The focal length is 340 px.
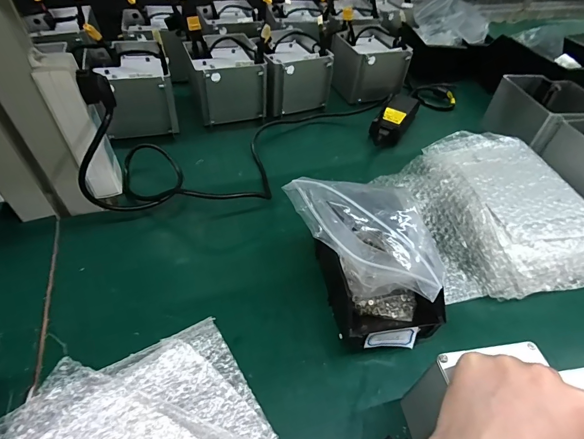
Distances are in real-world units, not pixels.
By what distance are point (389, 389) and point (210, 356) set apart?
0.18 m

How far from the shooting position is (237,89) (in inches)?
24.01

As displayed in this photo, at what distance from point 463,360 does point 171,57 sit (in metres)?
0.73

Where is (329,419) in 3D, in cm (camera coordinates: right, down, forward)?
(3.5, 18.7, 31.9)

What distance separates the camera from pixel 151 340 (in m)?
0.36

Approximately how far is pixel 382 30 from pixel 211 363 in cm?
76.1

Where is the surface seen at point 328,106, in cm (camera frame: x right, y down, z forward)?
(7.7, -24.1, 72.5)

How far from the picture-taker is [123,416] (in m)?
0.29

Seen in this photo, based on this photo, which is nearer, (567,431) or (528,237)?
(567,431)

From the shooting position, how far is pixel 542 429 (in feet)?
0.63

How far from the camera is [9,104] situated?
34.8 centimetres

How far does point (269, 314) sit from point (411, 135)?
459mm

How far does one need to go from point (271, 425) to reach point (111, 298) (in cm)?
22.5

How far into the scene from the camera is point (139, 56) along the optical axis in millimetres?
626

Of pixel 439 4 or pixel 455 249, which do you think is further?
pixel 439 4

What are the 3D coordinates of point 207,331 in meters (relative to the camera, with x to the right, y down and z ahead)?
(-0.090, 0.119, 0.363)

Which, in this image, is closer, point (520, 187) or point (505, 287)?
point (505, 287)

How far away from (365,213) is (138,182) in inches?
14.96

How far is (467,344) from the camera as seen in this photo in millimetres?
377

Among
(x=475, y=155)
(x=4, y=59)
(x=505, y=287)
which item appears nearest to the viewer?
(x=4, y=59)

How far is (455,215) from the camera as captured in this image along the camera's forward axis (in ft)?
1.47

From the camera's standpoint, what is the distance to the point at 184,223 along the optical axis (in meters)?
0.49

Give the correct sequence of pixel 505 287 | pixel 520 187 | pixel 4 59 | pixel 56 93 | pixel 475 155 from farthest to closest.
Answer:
pixel 475 155, pixel 520 187, pixel 505 287, pixel 56 93, pixel 4 59
